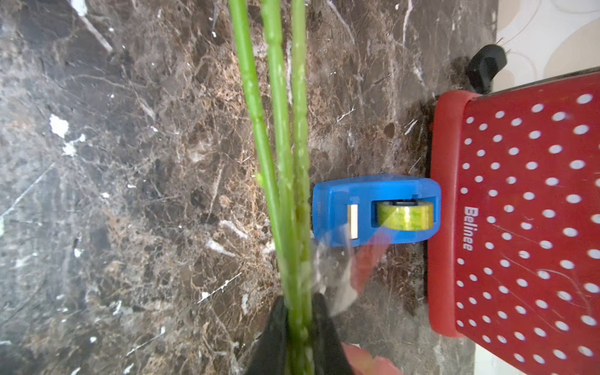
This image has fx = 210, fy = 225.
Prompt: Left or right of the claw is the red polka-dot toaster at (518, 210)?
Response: right

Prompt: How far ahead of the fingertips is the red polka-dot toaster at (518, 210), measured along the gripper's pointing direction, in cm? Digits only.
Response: 9.4

